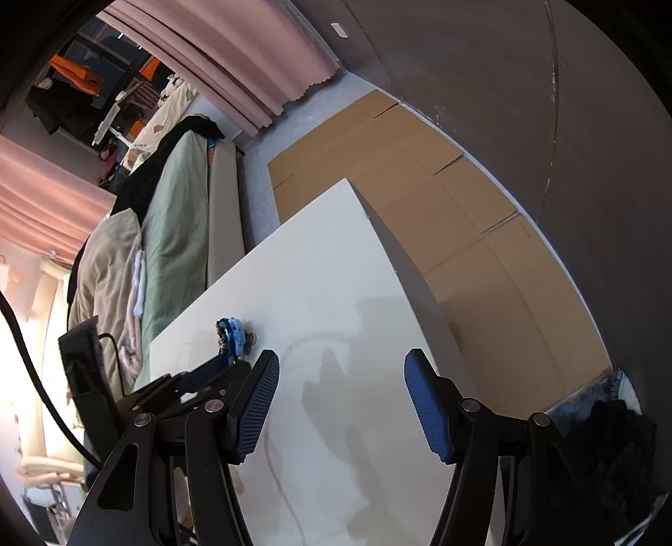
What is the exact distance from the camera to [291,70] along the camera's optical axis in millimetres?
1057

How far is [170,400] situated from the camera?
18.4 centimetres

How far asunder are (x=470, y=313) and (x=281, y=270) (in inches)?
18.45

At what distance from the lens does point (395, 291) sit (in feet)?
0.57

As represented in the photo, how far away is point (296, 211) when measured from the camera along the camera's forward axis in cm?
95.7

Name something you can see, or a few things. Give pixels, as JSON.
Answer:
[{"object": "beige blanket", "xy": [105, 269]}]

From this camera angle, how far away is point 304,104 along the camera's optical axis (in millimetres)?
1265

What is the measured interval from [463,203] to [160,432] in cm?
74.1

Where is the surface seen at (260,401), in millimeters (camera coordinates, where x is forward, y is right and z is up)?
(91, -31, -44)

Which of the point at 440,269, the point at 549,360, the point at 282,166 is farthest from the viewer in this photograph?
the point at 282,166

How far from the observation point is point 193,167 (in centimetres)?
81.4

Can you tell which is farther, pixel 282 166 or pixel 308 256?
pixel 282 166

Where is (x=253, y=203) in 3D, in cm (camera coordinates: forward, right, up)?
(113.9, -40.6, 40.4)

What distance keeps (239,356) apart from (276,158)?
1.22 m

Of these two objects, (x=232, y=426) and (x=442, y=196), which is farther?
(x=442, y=196)

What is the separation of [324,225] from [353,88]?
1334 mm

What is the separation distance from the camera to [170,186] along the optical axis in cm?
68.1

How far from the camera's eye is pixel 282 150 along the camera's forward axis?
118.1cm
